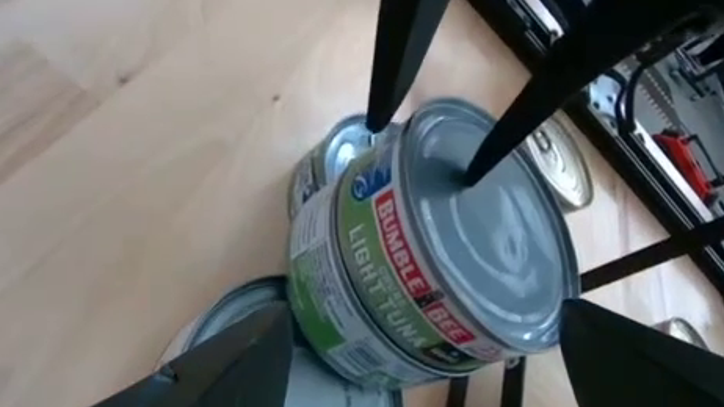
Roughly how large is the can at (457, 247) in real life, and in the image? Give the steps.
Actual size ≈ 7.7 cm
Edge pixels: (376, 147), (541, 350)
Size in pixels = √((541 − 376)² + (350 − 147)²) = 262 px
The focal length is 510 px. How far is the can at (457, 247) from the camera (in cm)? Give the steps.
Distance from the camera = focal length × actual size / size in pixels = 510 × 7.7 / 262 = 15.0 cm
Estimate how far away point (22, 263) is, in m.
0.157
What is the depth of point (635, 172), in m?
0.561
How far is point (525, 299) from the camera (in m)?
0.153
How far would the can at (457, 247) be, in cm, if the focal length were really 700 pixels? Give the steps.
Distance from the camera = focal length × actual size / size in pixels = 700 × 7.7 / 262 = 20.6 cm
